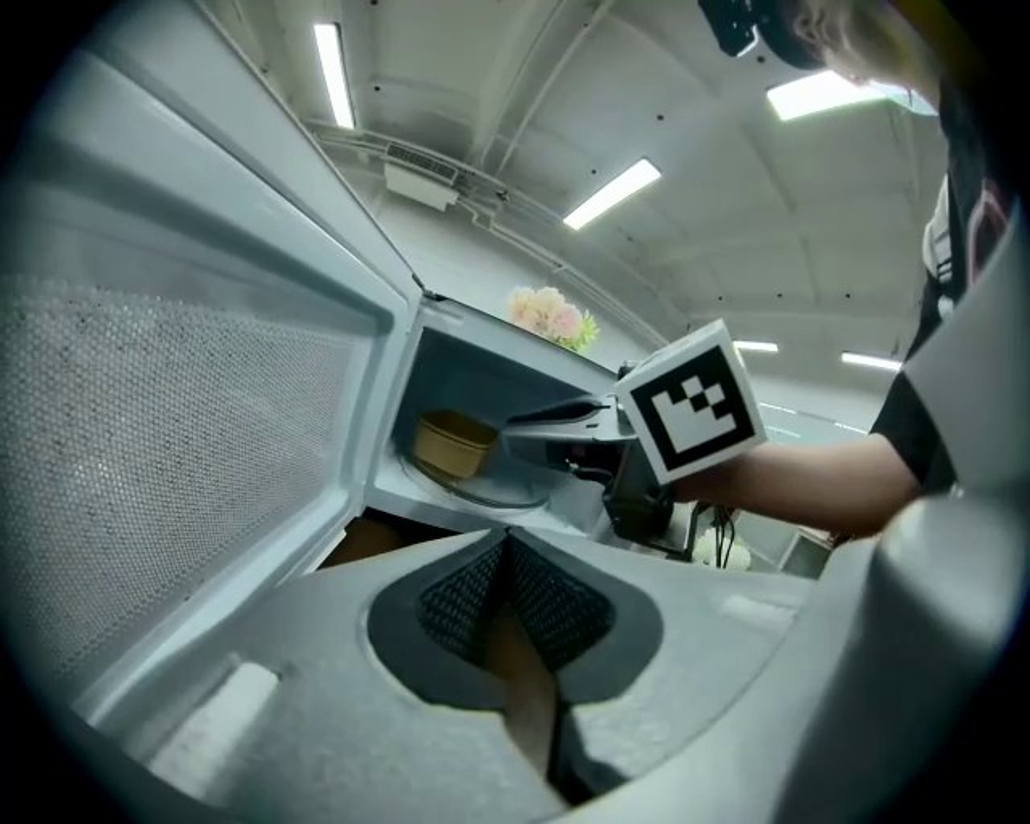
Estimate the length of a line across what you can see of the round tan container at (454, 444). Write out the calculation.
Physical span ≈ 10.7 cm
Edge pixels: (415, 428), (485, 460)
Span in the image = √((485 - 415)² + (460 - 428)²) = 77 px
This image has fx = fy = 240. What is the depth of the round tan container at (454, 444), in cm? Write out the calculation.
Distance = focal length · physical span / span in the image = 240 · 10.7 / 77 = 33.4 cm
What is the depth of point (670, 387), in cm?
11.0
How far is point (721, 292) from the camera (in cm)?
308.8
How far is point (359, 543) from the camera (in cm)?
20.6
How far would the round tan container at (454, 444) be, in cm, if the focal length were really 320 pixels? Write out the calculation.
Distance = focal length · physical span / span in the image = 320 · 10.7 / 77 = 44.5 cm
